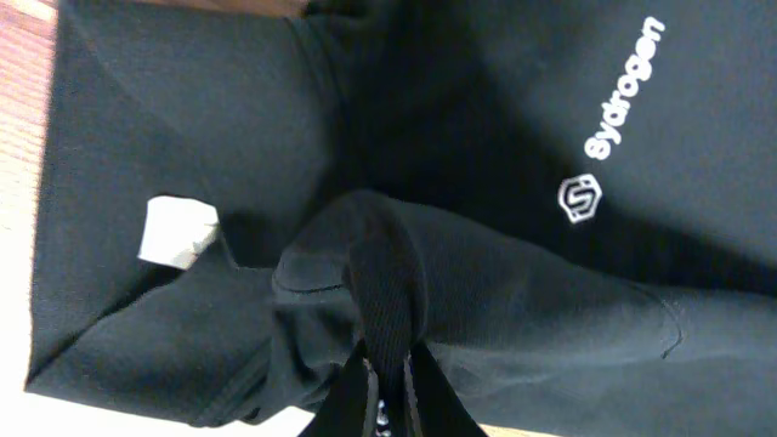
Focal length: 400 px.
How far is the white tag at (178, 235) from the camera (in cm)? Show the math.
Physical span ≈ 3.1 cm
Opposite edges: (173, 267), (186, 198)
Span in the image = √((186 − 173)² + (267 − 198)²) = 70 px
Distance = focal length × physical span ÷ span in the image = 400 × 3.1 ÷ 70 = 17.7 cm
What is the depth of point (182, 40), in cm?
13.5
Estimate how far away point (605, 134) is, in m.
0.18
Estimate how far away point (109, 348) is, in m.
0.17
